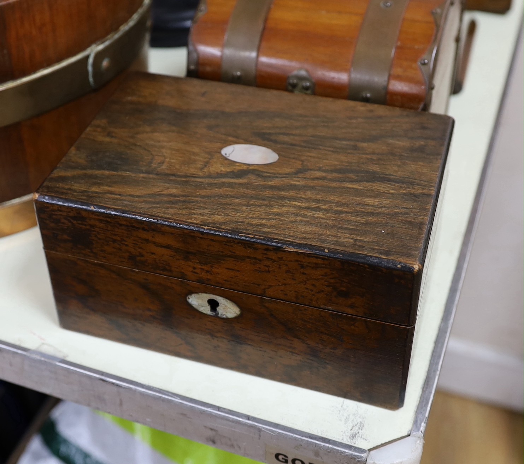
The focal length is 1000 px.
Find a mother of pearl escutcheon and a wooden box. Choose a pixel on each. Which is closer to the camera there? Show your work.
Mother of pearl escutcheon: pixel (249, 154), depth ≈ 71.3 cm
Wooden box: pixel (249, 230), depth ≈ 64.6 cm
Depths: 64.6 < 71.3
Closer: wooden box
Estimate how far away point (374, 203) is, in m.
0.668
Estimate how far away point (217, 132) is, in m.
0.739
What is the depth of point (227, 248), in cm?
65.1
